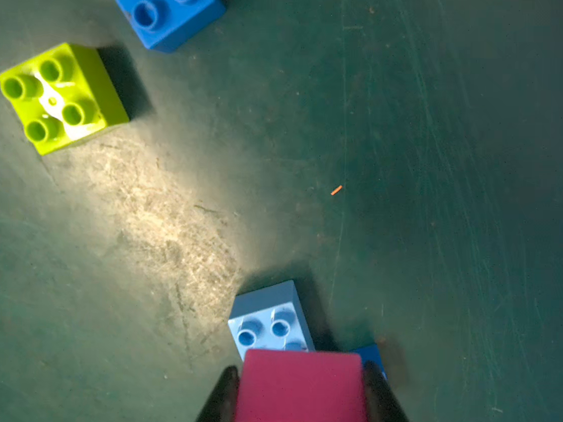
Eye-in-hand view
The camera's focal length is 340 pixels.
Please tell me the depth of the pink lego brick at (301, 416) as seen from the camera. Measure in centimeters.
The depth is 7.6 cm.
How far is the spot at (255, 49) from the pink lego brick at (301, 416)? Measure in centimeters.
My estimate is 12.7 cm.
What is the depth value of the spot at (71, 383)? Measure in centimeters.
I'd estimate 19.2 cm.
